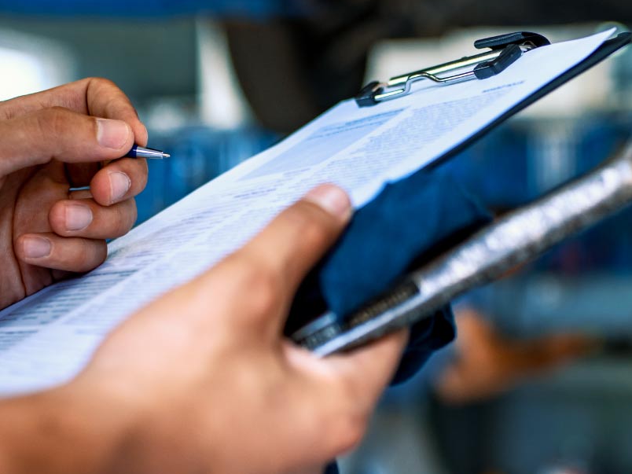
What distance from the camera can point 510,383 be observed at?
4948 mm

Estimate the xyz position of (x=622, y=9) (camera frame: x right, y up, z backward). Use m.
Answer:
(0.91, 0.67, -3.44)

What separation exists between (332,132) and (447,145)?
0.24 m

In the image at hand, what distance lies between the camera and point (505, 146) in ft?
18.2

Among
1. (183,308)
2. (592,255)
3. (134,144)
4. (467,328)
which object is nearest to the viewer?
(183,308)

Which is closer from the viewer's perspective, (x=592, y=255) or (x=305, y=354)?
(x=305, y=354)

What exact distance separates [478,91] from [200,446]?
0.28m

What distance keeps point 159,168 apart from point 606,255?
2.21 m

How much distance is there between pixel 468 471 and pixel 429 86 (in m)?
5.06

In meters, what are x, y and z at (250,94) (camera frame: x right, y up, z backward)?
(-0.21, 0.46, -3.81)

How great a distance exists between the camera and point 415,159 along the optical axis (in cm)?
61

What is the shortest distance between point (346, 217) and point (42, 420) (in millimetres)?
209

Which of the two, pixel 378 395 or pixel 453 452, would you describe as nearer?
pixel 378 395

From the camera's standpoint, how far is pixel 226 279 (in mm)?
539

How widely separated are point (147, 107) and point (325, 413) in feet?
19.6

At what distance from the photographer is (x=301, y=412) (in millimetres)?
554

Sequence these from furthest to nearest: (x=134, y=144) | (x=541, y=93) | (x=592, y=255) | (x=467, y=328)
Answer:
(x=592, y=255), (x=467, y=328), (x=134, y=144), (x=541, y=93)

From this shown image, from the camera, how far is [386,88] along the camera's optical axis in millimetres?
841

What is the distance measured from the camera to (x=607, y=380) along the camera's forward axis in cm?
501

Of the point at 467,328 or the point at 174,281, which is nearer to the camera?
the point at 174,281

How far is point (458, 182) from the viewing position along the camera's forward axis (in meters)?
0.66

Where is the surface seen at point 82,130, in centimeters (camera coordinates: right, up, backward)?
(-16, 7, -83)

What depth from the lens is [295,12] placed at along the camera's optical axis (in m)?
3.57
